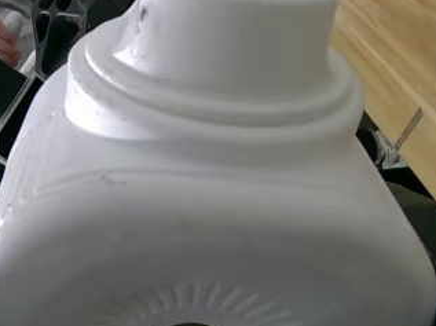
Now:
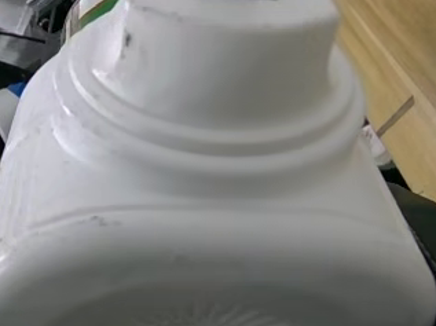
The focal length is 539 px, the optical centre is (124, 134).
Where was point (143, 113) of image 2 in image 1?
moved
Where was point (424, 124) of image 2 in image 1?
[435, 134]
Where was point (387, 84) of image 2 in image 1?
[394, 99]
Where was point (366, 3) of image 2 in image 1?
[363, 23]
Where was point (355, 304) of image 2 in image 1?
on the gripper
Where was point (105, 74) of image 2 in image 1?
moved
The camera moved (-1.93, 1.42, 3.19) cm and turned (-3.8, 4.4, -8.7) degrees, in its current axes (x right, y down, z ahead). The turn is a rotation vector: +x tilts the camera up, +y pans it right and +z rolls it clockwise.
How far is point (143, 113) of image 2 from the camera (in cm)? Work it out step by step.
Match in image 1: it moved, so can't triangulate
Depth ≈ 5.9 cm
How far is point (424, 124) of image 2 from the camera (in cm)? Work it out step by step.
Match in image 1: (435, 134)
Lens distortion: small
Without the rotation = (435, 134) rotated by (3.8, -4.4, 8.7) degrees = (381, 141)
Shift in x = 381 - 424 = -43 px
Pixels from centre = 381 - 124 = 257 px
Depth = (focal length · move right - pixels from centre · move ahead) / shift = (539 · (-1.93) - 257 · 3.19) / (-43) = (-1040.27 - 819.83) / (-43) = -1860.1 / (-43) = 43.3 cm
